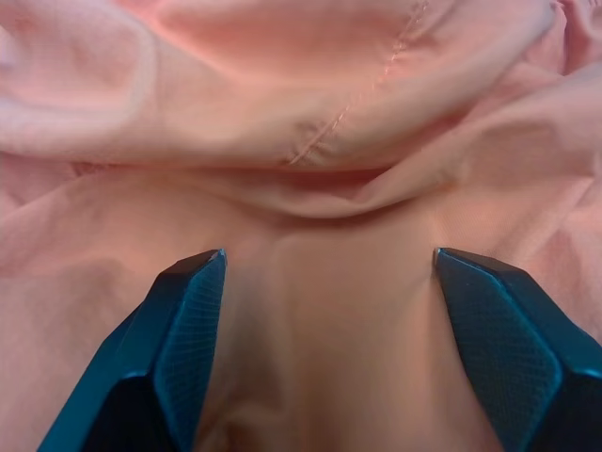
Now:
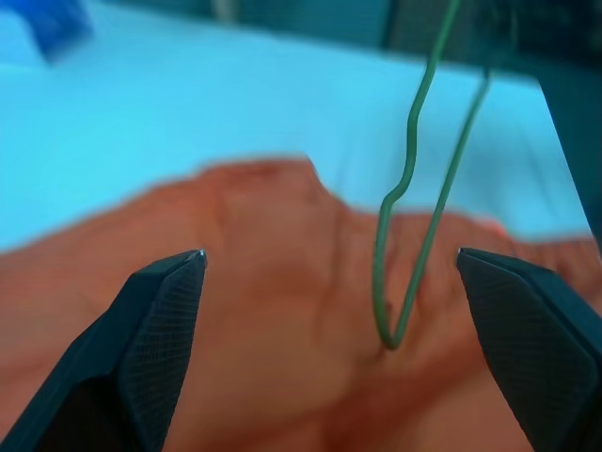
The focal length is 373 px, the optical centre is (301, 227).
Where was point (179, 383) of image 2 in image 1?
on the gripper
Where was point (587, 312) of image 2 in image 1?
on the gripper
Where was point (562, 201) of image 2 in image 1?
out of view
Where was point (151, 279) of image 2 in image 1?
on the gripper
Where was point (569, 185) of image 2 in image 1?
out of view
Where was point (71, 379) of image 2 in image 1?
on the gripper
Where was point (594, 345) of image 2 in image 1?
on the gripper
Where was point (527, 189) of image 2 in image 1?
out of view
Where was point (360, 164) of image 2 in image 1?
out of view
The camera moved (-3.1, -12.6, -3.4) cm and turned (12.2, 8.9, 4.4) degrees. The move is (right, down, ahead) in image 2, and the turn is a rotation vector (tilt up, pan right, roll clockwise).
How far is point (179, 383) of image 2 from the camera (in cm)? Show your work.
Same point in image 1: it moves with the camera, so can't triangulate
Depth by eye ≈ 8.2 cm
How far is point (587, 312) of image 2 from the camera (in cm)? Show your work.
Same point in image 1: it moves with the camera, so can't triangulate
Depth by eye ≈ 6.7 cm
